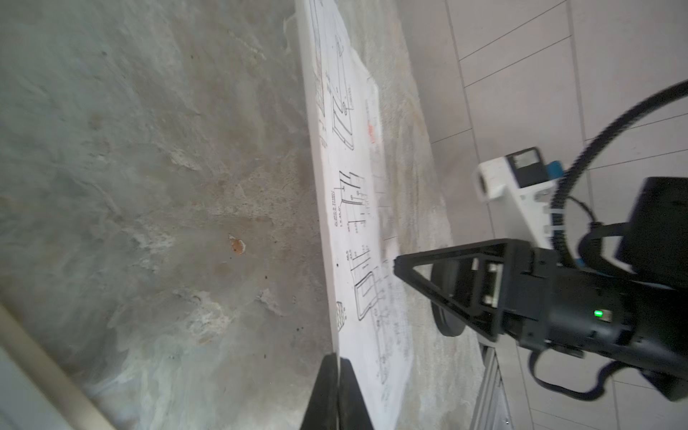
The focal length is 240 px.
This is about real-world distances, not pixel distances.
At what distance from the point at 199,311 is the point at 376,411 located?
0.462 ft

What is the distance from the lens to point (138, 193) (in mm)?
108

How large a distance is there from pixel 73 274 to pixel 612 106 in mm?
548

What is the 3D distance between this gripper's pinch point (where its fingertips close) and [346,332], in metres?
0.03

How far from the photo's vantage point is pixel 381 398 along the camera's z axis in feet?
0.59

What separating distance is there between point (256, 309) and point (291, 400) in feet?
0.20

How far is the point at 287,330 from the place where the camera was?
6.16 inches

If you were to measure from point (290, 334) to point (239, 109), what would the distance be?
13.7 centimetres

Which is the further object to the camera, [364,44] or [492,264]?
[364,44]

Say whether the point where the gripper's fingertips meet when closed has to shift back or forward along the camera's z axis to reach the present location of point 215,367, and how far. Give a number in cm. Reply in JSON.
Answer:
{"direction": "forward", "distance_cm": 3.0}

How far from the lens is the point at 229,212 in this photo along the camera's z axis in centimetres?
13.7

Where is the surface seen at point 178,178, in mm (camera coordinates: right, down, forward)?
(-77, -23, 120)

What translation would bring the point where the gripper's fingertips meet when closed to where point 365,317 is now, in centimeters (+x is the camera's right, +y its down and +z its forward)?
(2.3, 0.6, 6.9)

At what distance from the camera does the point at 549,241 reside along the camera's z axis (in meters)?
0.19

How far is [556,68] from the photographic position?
13.61 inches

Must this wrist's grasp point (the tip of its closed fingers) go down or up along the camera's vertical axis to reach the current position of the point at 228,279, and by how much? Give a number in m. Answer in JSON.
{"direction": "up", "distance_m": 0.024}

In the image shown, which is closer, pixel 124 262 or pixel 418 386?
pixel 124 262

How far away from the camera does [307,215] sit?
17.8cm

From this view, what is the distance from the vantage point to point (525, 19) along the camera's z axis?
349 millimetres

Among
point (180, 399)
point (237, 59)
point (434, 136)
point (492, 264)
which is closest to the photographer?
point (180, 399)

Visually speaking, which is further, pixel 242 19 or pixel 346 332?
pixel 242 19

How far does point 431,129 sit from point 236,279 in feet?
1.51

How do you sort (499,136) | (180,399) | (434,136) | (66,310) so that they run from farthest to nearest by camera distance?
(434,136)
(499,136)
(180,399)
(66,310)

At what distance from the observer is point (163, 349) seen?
0.358 ft

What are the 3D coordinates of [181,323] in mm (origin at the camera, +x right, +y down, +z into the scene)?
(-73, 43, 115)

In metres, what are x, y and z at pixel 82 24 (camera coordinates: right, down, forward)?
(-0.105, -0.080, 0.100)
